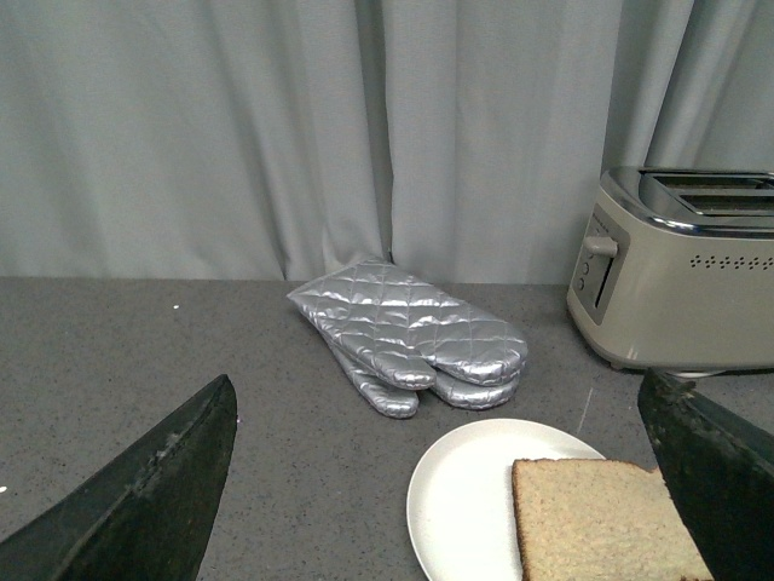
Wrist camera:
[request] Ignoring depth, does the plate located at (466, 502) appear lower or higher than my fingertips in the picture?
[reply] Lower.
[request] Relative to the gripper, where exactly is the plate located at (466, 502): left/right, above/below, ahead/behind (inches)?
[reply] right: 2.2, down: 11.1, forward: 7.2
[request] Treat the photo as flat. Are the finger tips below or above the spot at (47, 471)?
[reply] Above.
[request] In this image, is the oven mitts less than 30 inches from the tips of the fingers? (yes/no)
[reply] Yes.
